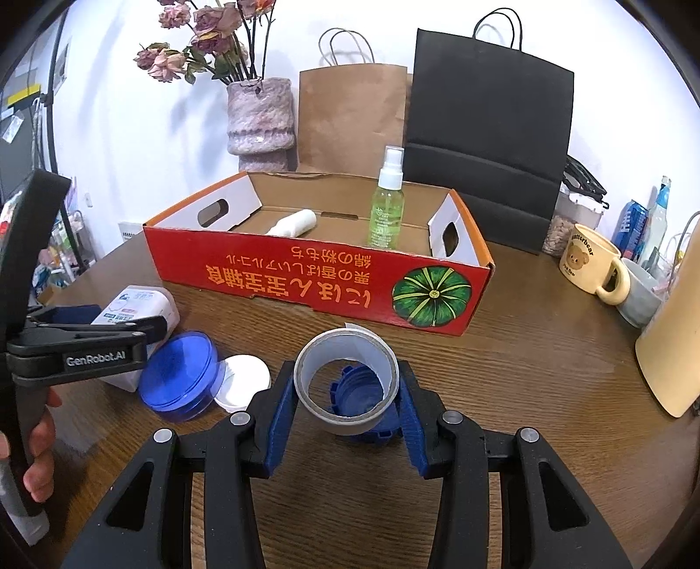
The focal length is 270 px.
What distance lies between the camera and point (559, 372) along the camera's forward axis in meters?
0.175

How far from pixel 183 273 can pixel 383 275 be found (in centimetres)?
19.8

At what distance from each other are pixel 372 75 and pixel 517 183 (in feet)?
0.938

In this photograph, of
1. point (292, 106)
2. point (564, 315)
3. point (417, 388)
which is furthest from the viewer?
point (292, 106)

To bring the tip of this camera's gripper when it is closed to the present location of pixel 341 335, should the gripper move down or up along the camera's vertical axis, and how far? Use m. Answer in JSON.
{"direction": "up", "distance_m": 0.019}

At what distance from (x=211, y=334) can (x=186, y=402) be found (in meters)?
0.083

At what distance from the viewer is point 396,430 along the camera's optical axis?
0.421ft

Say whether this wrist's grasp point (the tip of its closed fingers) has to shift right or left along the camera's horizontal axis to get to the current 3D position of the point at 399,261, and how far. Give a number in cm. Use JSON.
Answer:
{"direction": "right", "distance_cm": 3.5}

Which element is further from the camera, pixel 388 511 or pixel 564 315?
pixel 564 315

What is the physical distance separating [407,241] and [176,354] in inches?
11.67

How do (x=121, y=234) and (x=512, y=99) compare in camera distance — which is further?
(x=121, y=234)

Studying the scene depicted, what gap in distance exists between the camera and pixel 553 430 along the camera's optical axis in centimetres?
13.3

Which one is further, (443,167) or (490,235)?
(490,235)

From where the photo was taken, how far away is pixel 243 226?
1.190 ft

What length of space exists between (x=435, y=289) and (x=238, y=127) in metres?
0.429

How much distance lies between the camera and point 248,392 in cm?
14.5

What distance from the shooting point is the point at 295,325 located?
0.214 metres

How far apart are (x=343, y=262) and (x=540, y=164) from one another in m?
0.346

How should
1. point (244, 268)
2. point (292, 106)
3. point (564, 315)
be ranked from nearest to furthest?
point (244, 268)
point (564, 315)
point (292, 106)

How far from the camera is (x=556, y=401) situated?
0.498ft

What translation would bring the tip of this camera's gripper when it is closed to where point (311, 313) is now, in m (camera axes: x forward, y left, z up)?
(0.097, 0.031, 0.023)

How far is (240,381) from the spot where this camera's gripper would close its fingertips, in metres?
0.071

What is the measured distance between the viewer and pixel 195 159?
0.574m

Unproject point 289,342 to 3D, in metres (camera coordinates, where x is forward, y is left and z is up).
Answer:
(0.200, 0.043, -0.034)

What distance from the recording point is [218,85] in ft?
1.432

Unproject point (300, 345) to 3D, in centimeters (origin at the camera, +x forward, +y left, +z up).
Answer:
(19.8, 3.4, -3.7)

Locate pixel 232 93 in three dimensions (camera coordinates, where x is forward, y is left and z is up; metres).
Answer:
(0.339, 0.199, 0.356)
